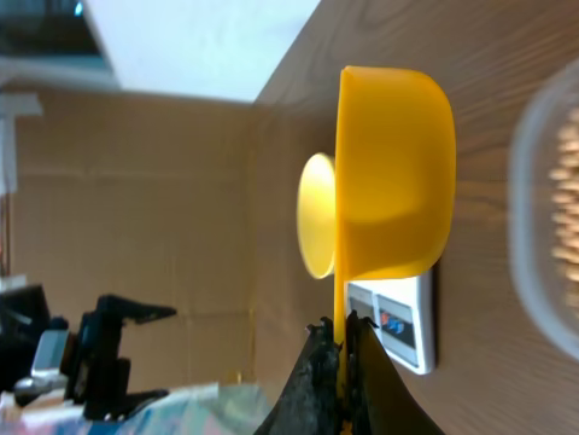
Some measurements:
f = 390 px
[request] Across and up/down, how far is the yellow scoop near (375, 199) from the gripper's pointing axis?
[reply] The in-plane displacement from the gripper axis to the yellow scoop near (375, 199) amounts to 11 mm right and 36 mm up.
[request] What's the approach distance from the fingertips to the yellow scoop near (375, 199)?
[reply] Still 14 mm.
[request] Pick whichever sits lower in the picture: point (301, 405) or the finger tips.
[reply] Point (301, 405) is lower in the picture.
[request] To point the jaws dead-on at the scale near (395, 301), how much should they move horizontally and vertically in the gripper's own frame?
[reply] In the gripper's frame, pointing the fingers straight at the scale near (395, 301) calls for a shift of 59 mm right and 153 mm down.
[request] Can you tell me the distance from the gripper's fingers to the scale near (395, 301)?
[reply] Estimated at 281 mm.
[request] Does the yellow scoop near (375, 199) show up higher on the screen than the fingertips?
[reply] Yes.
